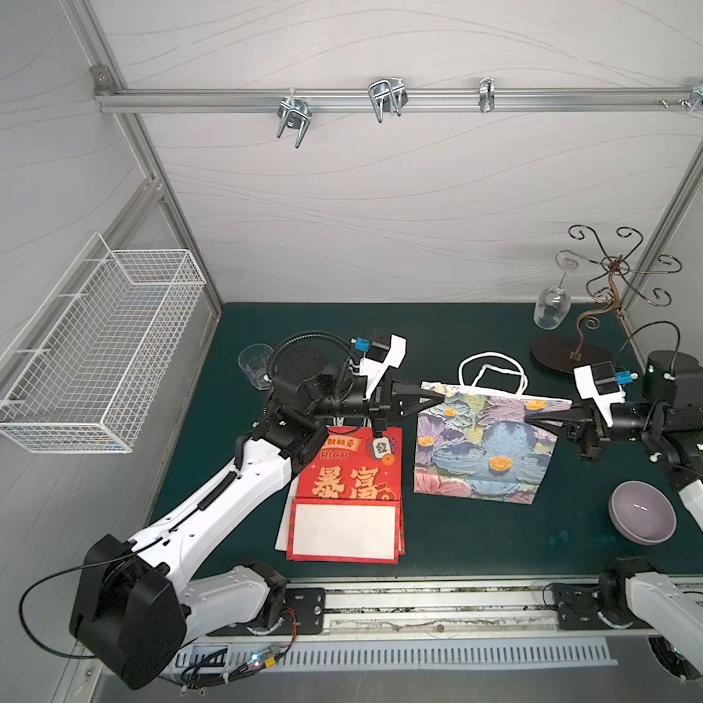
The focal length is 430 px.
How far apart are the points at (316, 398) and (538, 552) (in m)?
0.553
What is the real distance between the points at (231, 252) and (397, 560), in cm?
85.9
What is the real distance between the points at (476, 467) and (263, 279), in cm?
80.7
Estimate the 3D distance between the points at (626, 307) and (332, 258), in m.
0.861
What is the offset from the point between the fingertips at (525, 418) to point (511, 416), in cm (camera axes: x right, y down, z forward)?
-2.2, -0.4, -0.2
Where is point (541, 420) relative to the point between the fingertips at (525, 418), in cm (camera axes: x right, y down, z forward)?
1.9, 0.1, -1.2
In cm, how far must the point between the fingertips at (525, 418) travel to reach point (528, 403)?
4.0
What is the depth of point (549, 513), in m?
0.861
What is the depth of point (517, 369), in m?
0.533
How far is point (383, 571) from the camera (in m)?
0.795
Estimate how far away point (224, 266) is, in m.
1.166
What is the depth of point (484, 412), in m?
0.622
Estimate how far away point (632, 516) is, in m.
0.832
